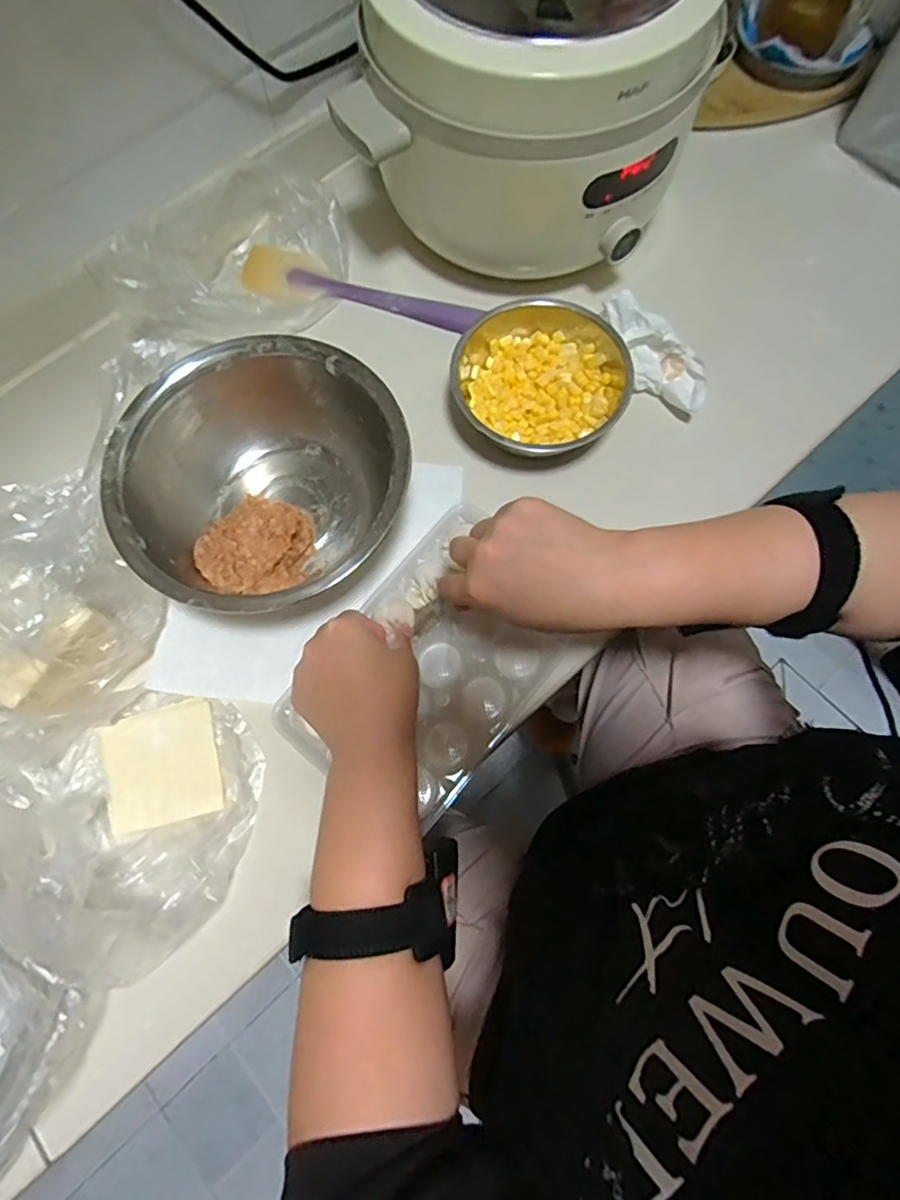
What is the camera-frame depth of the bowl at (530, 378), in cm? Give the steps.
Edges: (449, 378), (634, 378)
Actual size parallel to the image plane ≈ 15.4 cm
Apparent size = 634 − 449 = 185 px
Focal length ≈ 580 px
Distance = focal length × actual size ÷ apparent size = 580 × 15.4 ÷ 185 = 48.3 cm
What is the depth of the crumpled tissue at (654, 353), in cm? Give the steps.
Edges: (604, 301), (698, 411)
Actual size parallel to the image plane ≈ 12.2 cm
Apparent size = √((698 − 604)² + (411 − 301)²) = 145 px
Distance = focal length × actual size ÷ apparent size = 580 × 12.2 ÷ 145 = 48.8 cm
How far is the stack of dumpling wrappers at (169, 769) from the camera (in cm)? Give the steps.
Edges: (106, 784), (218, 752)
Actual size parallel to the image plane ≈ 8.5 cm
Apparent size = √((218 − 106)² + (784 − 752)²) = 116 px
Distance = focal length × actual size ÷ apparent size = 580 × 8.5 ÷ 116 = 42.5 cm
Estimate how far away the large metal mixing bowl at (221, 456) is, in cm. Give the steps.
Edges: (100, 473), (409, 473)
Actual size parallel to the image plane ≈ 23.8 cm
Apparent size = 409 − 100 = 309 px
Distance = focal length × actual size ÷ apparent size = 580 × 23.8 ÷ 309 = 44.7 cm
